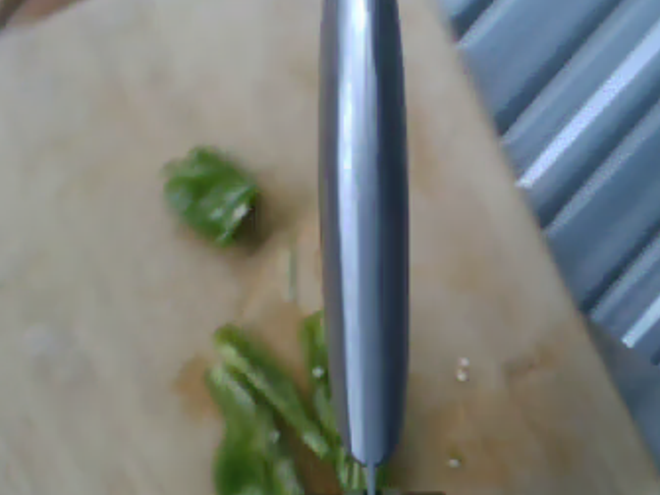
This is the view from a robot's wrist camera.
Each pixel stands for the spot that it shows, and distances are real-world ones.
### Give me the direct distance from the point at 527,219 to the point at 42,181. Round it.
19 cm.

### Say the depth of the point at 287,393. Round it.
34 cm.

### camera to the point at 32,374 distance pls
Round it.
35 cm.

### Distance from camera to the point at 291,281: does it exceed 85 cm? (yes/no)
No.

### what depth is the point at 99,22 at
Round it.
34 cm.

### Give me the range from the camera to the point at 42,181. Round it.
34 cm.

